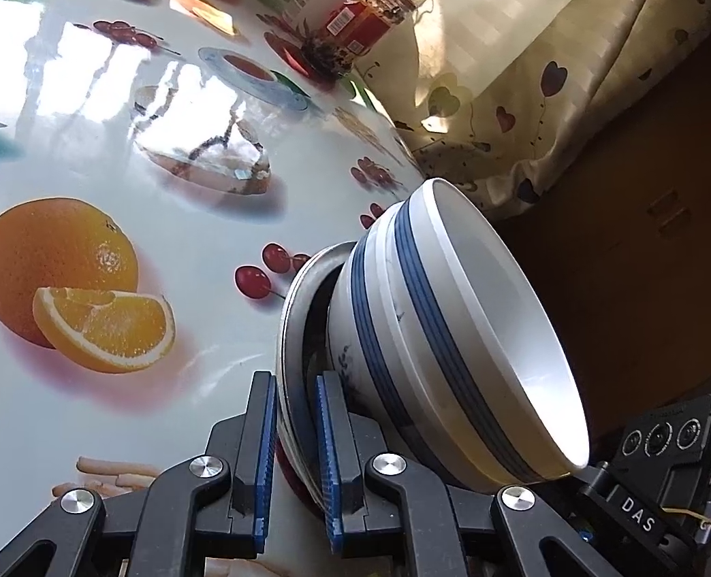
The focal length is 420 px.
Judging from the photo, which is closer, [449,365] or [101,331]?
[449,365]

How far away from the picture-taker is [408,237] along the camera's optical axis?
0.353ft

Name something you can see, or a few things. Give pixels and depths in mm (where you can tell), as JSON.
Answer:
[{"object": "red-labelled jar", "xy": [367, 15], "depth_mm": 380}, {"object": "fruit-print table", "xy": [132, 148], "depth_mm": 175}, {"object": "small grey-white plate", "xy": [295, 298]}]

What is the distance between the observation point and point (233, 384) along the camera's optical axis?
0.159 meters

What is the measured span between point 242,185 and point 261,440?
0.561 ft

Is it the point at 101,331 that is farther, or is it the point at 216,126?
the point at 216,126

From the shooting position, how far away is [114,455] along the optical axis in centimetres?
11.0

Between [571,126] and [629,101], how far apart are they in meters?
0.475

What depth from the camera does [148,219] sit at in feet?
0.540

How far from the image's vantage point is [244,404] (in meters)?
0.159

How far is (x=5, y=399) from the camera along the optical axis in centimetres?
8.9

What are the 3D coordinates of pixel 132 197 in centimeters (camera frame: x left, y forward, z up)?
(9.7, 16.2, 4.0)

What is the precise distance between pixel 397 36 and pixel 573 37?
302 mm

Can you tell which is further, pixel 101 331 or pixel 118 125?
pixel 118 125

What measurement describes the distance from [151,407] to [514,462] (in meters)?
0.117

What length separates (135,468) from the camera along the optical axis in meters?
0.113

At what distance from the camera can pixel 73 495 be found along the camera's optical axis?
59mm

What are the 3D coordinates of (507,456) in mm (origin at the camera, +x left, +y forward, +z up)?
(-41, 99, -44)
